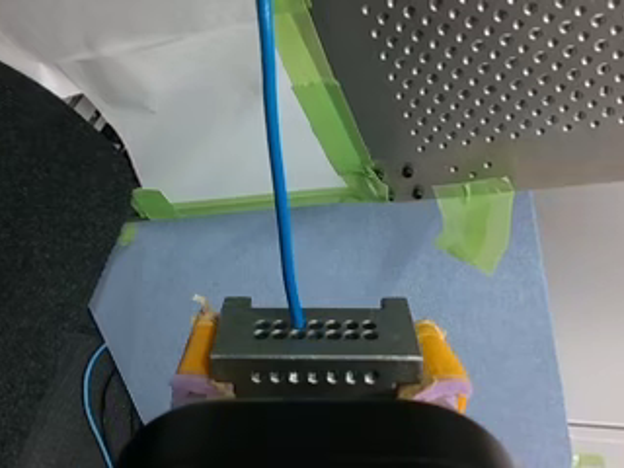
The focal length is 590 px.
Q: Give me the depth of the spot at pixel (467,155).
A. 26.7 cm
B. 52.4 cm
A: B. 52.4 cm
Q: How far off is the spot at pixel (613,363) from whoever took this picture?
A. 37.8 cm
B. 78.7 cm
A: B. 78.7 cm
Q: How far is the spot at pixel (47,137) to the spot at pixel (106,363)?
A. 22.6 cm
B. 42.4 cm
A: B. 42.4 cm
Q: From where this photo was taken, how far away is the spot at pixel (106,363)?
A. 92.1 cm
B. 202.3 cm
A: A. 92.1 cm
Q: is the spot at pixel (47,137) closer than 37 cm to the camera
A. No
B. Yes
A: A. No
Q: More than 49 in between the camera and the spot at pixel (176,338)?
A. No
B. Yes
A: A. No
